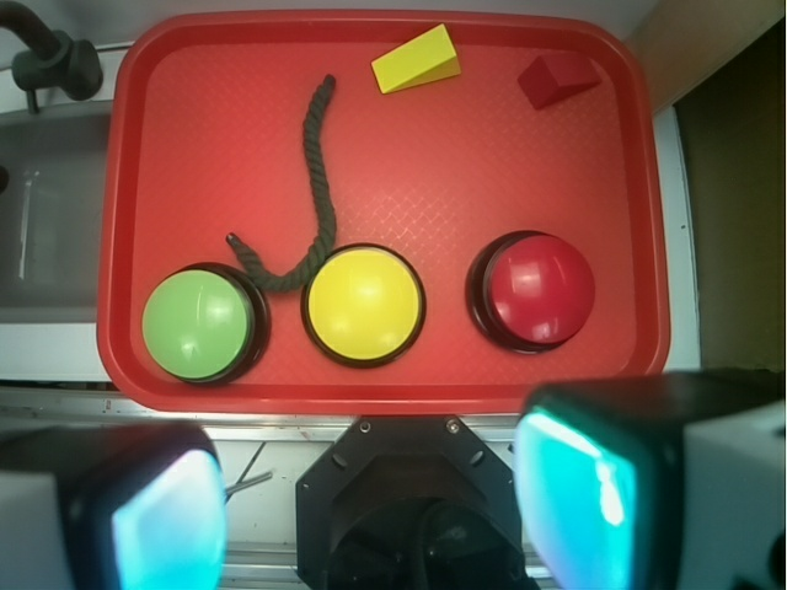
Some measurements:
**Question:** Tell me the width of the small red block @ <556, 80> in the real world.
A: 153 mm
B: 72 mm
C: 16 mm
D: 34 mm
**Answer:** D: 34 mm

**Question:** The yellow wedge @ <417, 59> — how long is it?
A: 60 mm
B: 187 mm
C: 329 mm
D: 106 mm
**Answer:** A: 60 mm

**Question:** Edge to edge, how wide is the yellow wedge @ <417, 59>?
A: 64 mm
B: 32 mm
**Answer:** B: 32 mm

**Question:** 29 mm of clearance, enough for the green button @ <198, 325>?
A: Yes
B: No
**Answer:** B: No

**Question:** At what distance from the camera does the yellow button @ <363, 304> appear?
A: 356 mm
B: 251 mm
C: 504 mm
**Answer:** B: 251 mm

**Question:** The small red block @ <556, 80> — depth?
A: 540 mm
B: 284 mm
C: 149 mm
D: 1028 mm
**Answer:** B: 284 mm

